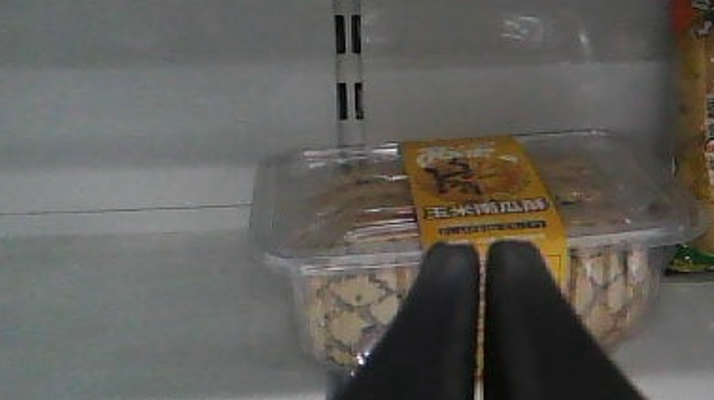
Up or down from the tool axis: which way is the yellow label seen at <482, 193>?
down

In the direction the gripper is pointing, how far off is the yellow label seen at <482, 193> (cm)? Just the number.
35.9

